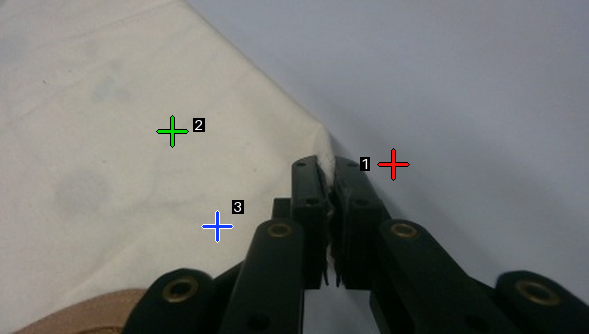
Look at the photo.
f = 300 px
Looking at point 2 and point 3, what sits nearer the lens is point 3.
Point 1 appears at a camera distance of 11.8 cm.
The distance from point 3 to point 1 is 7.2 cm.
